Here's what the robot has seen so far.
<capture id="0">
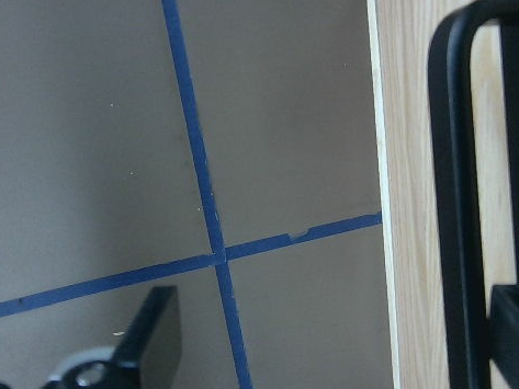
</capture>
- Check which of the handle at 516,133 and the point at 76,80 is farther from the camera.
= point at 76,80
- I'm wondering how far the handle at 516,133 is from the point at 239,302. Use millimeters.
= 266
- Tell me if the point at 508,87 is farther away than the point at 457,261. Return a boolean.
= true
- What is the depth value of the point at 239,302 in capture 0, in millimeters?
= 391
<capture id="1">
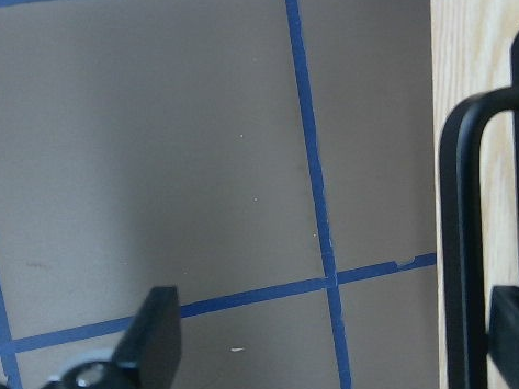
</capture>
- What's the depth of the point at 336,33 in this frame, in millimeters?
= 376
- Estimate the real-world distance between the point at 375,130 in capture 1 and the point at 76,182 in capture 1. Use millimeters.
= 221
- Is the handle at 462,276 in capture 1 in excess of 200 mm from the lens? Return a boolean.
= false
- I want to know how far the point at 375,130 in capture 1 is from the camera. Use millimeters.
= 388
